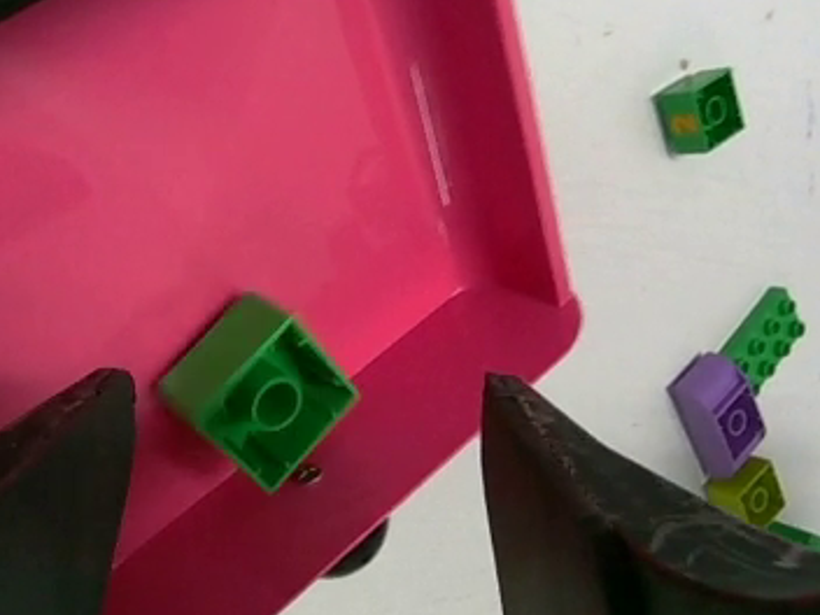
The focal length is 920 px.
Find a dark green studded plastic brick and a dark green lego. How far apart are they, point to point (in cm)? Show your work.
Dark green studded plastic brick: pixel (257, 387), depth ≈ 20.5 cm
Dark green lego: pixel (697, 108), depth ≈ 43.1 cm
Gap across the image ≈ 21.7 cm
Depth gap = 43.1 - 20.5 = 22.6 cm
Total distance = sqrt(gap across the image^2 + depth gap^2) = sqrt(21.7^2 + 22.6^2) = 31.3 cm
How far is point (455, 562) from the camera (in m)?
0.406
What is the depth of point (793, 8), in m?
0.496
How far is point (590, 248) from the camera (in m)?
0.432
